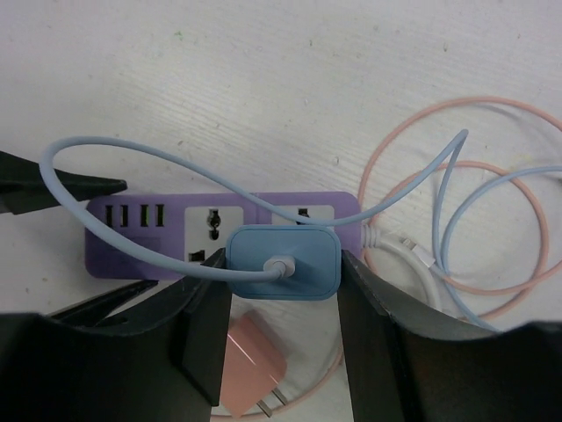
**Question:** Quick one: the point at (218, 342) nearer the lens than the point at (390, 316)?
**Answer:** No

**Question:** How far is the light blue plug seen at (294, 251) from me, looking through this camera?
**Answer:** About 13.3 centimeters.

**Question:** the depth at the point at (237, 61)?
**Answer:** Estimated at 21.5 centimeters.

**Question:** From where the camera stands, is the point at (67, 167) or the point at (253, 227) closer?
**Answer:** The nearer one is the point at (253, 227).

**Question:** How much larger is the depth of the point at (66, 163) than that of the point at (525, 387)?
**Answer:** It's 19.0 centimeters farther away.

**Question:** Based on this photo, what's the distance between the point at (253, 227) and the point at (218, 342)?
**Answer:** Somewhere around 4.5 centimeters.

